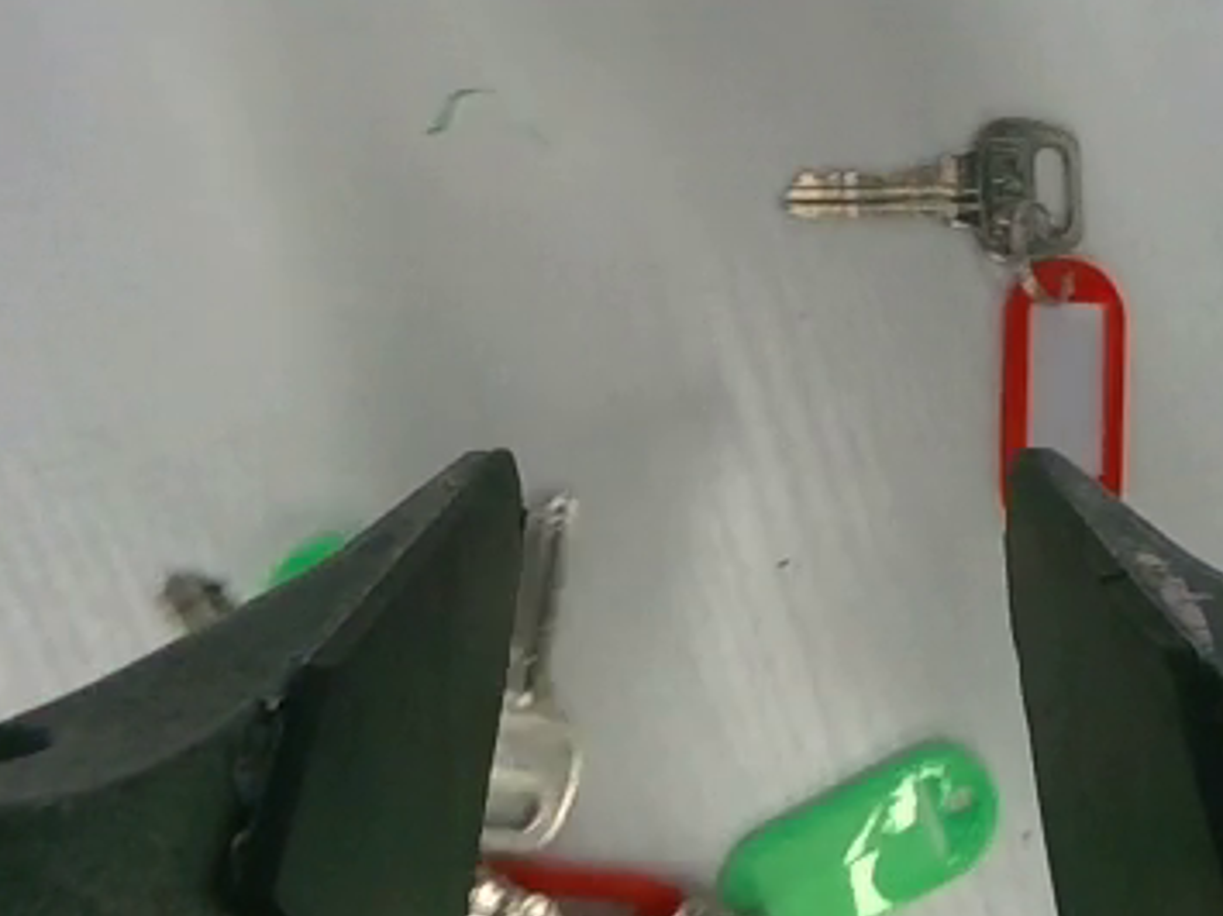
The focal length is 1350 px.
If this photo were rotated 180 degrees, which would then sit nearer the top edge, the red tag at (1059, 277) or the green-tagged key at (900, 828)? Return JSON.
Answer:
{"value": "the green-tagged key"}
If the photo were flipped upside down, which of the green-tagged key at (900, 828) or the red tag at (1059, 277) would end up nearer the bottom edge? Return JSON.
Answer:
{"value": "the red tag"}
